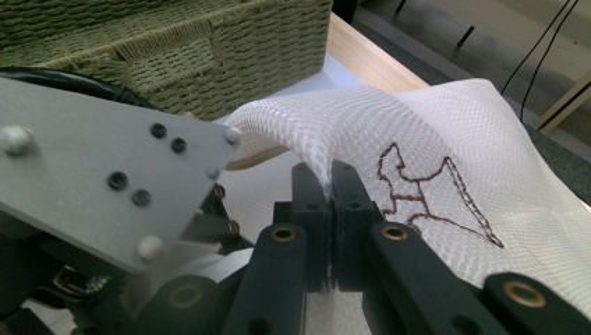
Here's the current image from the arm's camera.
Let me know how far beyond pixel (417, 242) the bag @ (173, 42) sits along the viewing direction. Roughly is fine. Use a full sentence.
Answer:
Relative to pixel (417, 242), the bag @ (173, 42) is further back by 0.20 m.
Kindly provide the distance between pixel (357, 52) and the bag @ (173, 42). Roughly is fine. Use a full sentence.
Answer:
Measured in 3D, the distance from pixel (357, 52) to the bag @ (173, 42) is 0.30 m.
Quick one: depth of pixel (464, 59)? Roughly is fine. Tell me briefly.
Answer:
Measured from the camera, pixel (464, 59) is 1.47 m away.
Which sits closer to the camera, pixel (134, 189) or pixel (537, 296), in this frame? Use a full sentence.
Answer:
Comparing pixel (134, 189) and pixel (537, 296), the smaller distance from the camera belongs to pixel (537, 296).
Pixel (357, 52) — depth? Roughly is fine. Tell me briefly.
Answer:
The scene depth at pixel (357, 52) is 0.48 m.
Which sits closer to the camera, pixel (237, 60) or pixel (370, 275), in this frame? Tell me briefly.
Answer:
Depth-wise, of pixel (237, 60) and pixel (370, 275), the nearer is pixel (370, 275).
